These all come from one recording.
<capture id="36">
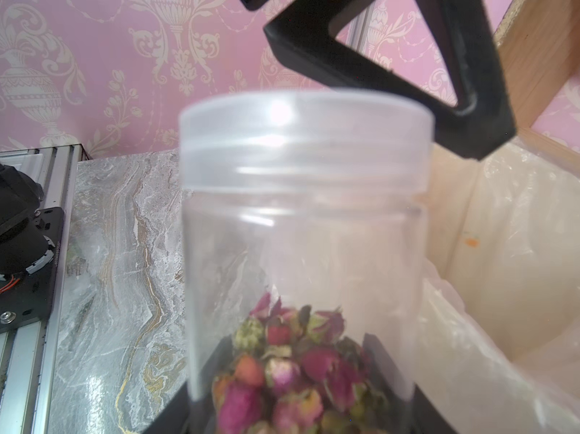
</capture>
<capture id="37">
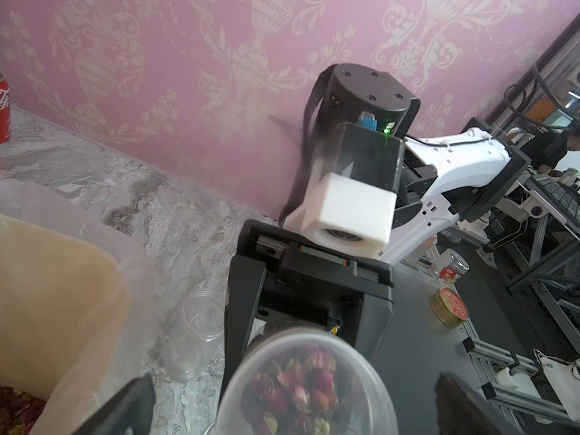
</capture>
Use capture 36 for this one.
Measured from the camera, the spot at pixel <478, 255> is 0.260 meters away.
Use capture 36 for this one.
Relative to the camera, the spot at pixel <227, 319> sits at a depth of 0.062 meters.
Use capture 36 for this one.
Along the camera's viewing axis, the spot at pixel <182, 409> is 0.063 meters out.
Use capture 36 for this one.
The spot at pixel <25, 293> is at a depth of 0.328 meters.
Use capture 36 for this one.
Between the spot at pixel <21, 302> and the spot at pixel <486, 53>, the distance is 0.494 meters.
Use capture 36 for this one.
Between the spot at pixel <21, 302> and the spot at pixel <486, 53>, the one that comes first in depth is the spot at pixel <486, 53>.
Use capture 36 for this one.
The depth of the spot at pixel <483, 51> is 0.070 meters.
